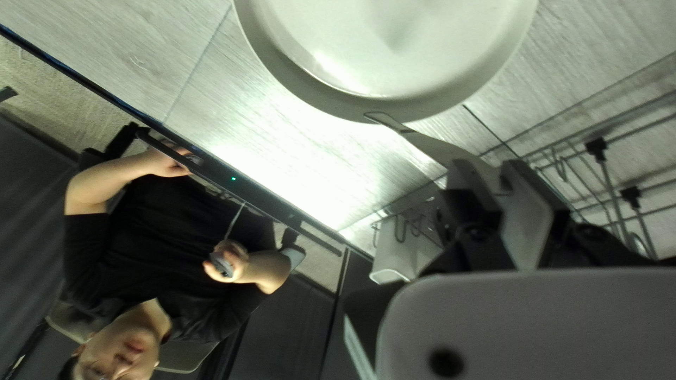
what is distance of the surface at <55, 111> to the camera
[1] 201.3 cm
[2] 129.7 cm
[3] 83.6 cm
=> 1
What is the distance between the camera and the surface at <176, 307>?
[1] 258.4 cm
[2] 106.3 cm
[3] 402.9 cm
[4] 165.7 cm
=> 2
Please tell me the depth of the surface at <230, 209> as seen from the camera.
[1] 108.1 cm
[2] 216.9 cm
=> 1
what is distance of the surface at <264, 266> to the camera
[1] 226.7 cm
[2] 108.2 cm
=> 2
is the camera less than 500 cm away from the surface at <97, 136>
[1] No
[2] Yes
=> 2
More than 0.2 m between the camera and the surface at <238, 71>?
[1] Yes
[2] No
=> 1
